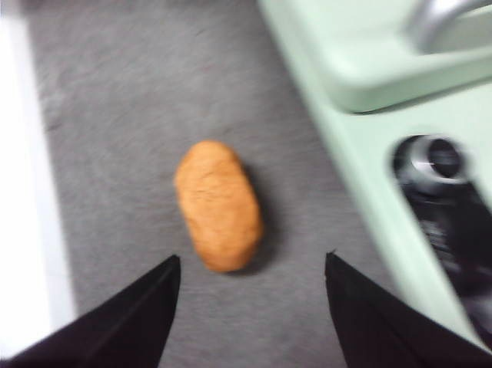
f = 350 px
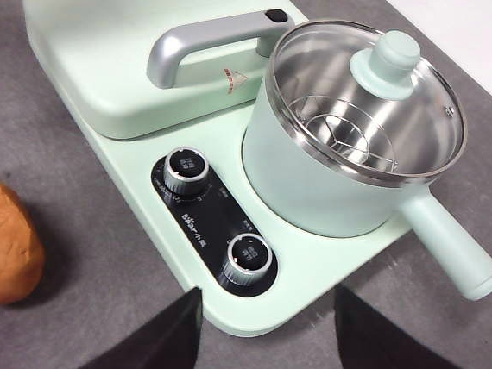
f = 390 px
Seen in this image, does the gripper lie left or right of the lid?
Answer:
Left
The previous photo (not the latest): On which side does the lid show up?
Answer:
Right
